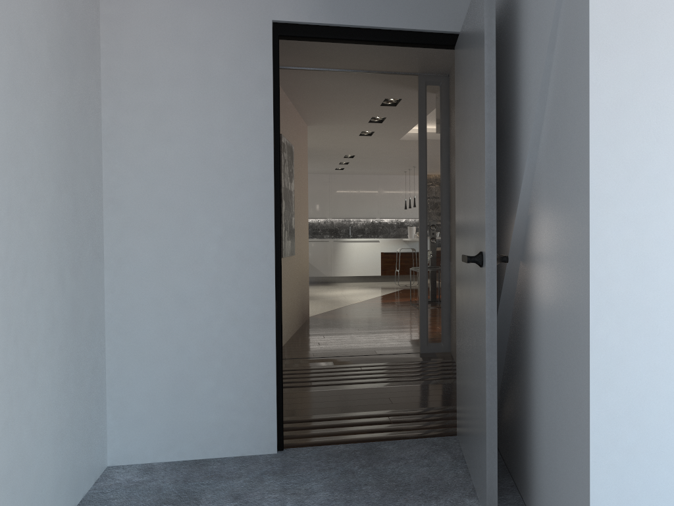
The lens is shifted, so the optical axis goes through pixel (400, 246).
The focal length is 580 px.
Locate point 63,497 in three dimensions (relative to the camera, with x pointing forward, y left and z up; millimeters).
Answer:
(2148, 1252, -929)

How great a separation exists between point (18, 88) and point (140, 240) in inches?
38.5

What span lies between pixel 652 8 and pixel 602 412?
1.05 meters

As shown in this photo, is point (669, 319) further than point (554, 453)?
No

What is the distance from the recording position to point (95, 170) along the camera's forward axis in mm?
2552

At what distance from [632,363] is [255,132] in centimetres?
200

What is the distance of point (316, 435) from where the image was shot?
3065 mm

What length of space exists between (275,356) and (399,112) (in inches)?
179

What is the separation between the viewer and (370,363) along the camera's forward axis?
15.8ft

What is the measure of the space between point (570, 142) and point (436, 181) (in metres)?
3.59

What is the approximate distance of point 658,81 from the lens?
1499mm

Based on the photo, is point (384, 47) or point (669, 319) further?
point (384, 47)

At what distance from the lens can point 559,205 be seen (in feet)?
5.80

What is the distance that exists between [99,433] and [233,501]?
2.43ft

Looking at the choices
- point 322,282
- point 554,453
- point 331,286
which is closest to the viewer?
point 554,453

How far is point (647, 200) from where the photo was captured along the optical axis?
1504mm

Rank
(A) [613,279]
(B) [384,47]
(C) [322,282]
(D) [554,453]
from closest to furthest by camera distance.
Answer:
1. (A) [613,279]
2. (D) [554,453]
3. (B) [384,47]
4. (C) [322,282]

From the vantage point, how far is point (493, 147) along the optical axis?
6.83 feet

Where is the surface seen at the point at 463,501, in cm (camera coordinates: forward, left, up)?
(230, -25, -101)

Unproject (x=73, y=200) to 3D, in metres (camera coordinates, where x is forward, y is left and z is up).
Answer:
(2.28, 1.29, 0.18)

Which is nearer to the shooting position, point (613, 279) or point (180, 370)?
point (613, 279)

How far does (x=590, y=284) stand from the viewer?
1502mm

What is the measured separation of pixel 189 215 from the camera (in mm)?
2722
